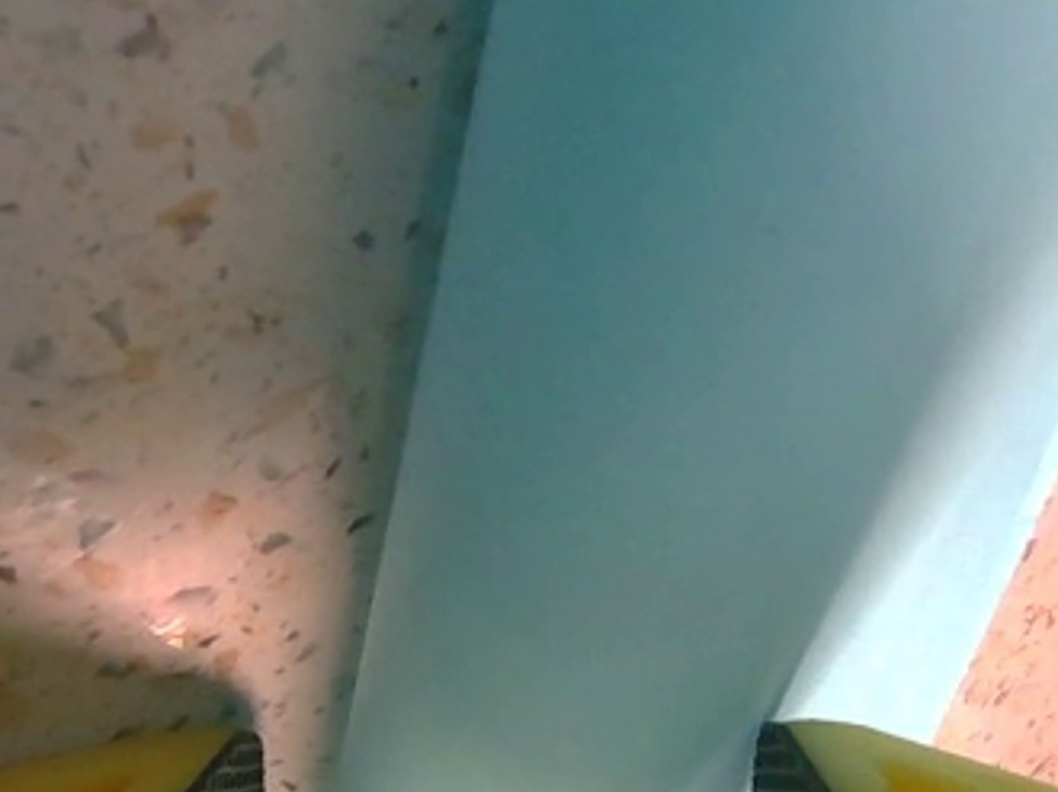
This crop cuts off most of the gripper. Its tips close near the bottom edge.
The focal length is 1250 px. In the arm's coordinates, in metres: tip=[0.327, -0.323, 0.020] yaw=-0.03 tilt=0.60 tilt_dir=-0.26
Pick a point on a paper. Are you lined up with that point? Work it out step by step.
Paper: pixel (835, 187)
Where the gripper would land if it went straight down: (497, 771)
Offset right in the picture ≈ 0.022 m
Offset up in the picture ≈ 0.046 m
Picture right, in the arm's axes = (cos(yaw), sin(yaw)) = (cos(-0.03), sin(-0.03)) = (1.000, -0.030)
Picture up, in the arm's axes = (-sin(yaw), cos(yaw)) = (0.030, 1.000)
Move = offset right × picture right + offset up × picture up = 0.022 × (1.000, -0.030) + 0.046 × (0.030, 1.000) = (0.023, 0.045) m
New position = tip + move = (0.327, -0.323) + (0.023, 0.045) = (0.350, -0.278) m
Distance to move = √(0.023² + 0.045²) = 0.051 m
Lined up (within 0.02 m)? 0.051 ≥ 0.02, so no
